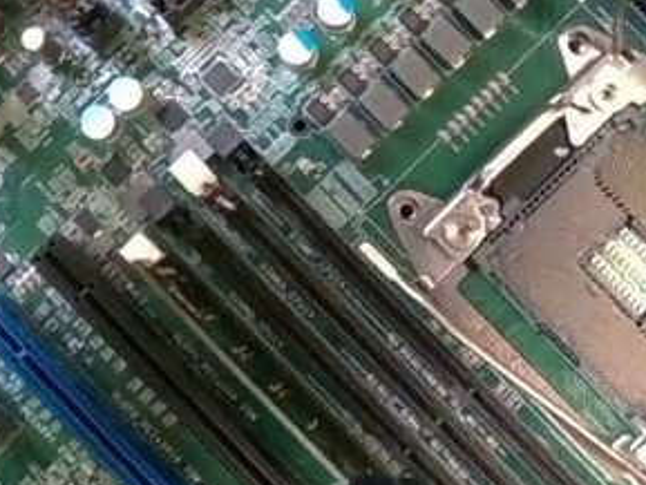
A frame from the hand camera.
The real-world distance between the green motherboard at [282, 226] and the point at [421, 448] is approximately 6.1cm.
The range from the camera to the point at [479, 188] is 20.4cm.
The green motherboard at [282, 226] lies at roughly 20.9cm from the camera.
